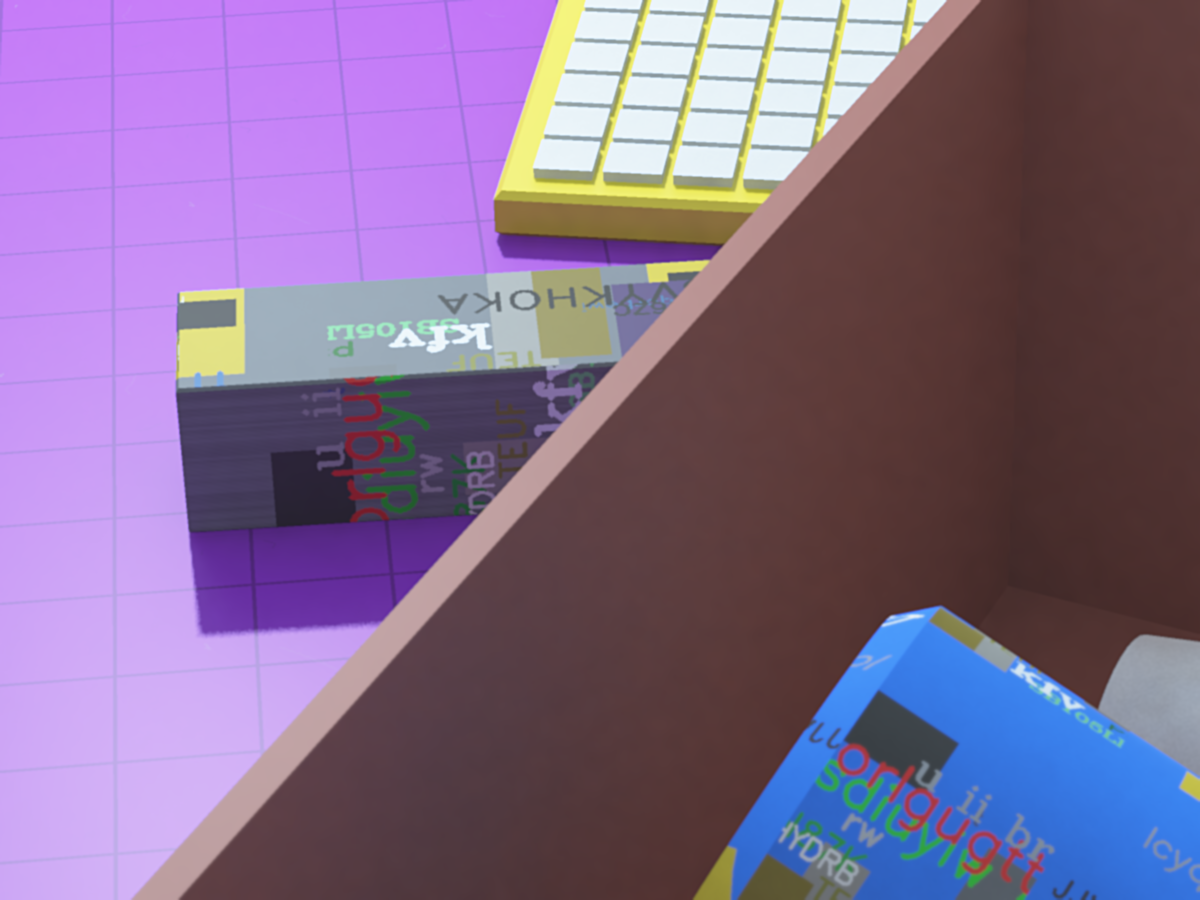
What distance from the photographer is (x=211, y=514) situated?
1.02 meters

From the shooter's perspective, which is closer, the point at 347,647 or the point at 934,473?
the point at 934,473

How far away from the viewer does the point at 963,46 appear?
88.0cm

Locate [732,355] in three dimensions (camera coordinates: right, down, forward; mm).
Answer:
(25, -18, 800)

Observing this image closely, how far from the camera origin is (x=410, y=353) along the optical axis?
3.334ft

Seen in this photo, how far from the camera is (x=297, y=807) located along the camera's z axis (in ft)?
2.21

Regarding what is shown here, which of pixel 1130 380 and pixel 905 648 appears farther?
pixel 1130 380

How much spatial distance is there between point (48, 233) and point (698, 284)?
0.40 m

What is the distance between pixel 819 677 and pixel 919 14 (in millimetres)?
368

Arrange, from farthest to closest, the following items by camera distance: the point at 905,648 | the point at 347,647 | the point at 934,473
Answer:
the point at 347,647 > the point at 934,473 > the point at 905,648

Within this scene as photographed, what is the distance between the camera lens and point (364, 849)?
69.9 cm

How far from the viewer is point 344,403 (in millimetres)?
1010

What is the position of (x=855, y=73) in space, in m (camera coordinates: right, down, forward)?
(0.071, -0.105, 1.181)

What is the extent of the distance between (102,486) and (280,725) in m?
0.11

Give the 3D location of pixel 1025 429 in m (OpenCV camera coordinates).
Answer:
(0.098, -0.005, 0.970)

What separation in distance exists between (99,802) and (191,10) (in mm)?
383

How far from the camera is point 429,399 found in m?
1.01

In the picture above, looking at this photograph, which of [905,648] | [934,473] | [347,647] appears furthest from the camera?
[347,647]

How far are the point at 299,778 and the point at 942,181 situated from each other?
27.0 cm

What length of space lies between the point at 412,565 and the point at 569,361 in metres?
0.06

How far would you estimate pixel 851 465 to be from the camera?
2.874 ft

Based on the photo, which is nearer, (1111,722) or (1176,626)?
(1111,722)

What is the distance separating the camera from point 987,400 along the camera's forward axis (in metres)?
0.95
